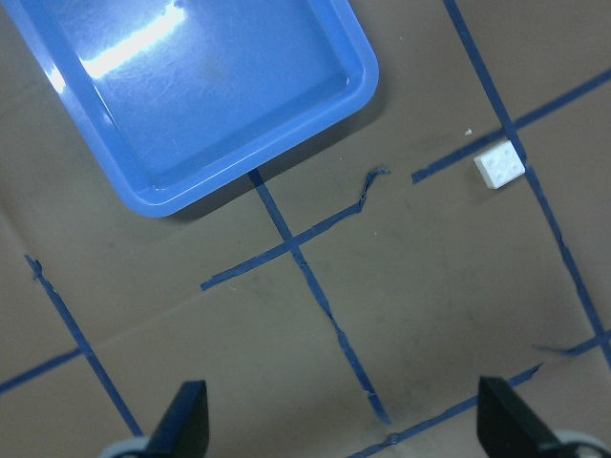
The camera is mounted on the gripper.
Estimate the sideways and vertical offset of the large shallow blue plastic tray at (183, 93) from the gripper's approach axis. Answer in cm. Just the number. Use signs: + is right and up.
-13.1, +15.7
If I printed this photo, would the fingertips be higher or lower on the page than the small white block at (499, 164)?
lower
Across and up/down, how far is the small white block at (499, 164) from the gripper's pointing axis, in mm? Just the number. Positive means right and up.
+165, +89
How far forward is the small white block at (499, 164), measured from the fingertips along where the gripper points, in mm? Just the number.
262
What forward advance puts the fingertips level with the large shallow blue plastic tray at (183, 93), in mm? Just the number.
282
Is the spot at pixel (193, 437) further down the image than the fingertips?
yes
